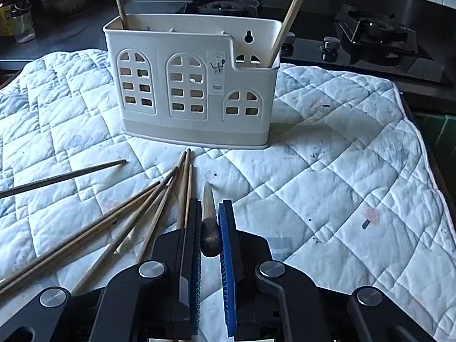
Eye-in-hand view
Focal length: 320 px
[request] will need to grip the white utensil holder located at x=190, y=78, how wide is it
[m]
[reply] 0.185
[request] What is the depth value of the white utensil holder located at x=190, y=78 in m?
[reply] 0.338
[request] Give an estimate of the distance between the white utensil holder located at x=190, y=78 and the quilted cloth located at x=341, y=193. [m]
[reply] 0.208
